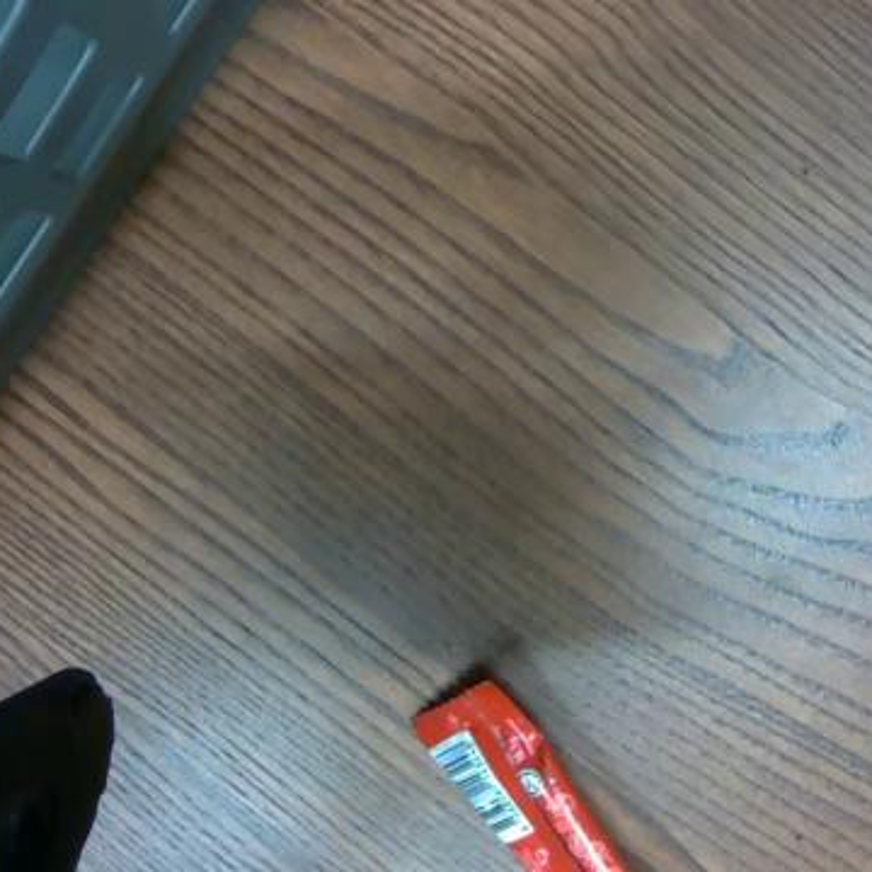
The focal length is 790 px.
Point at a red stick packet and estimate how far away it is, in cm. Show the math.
Position in the image: (483, 739)
Edges: (486, 820), (558, 763)
Apparent span = sqrt((558 - 486)^2 + (820 - 763)^2) = 92 px
Physical span: about 2.6 cm
Depth = focal length * physical span / apparent span = 790 * 2.6 / 92 = 22.3 cm
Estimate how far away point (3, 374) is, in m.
0.215
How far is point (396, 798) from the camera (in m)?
0.231
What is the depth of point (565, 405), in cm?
22.0
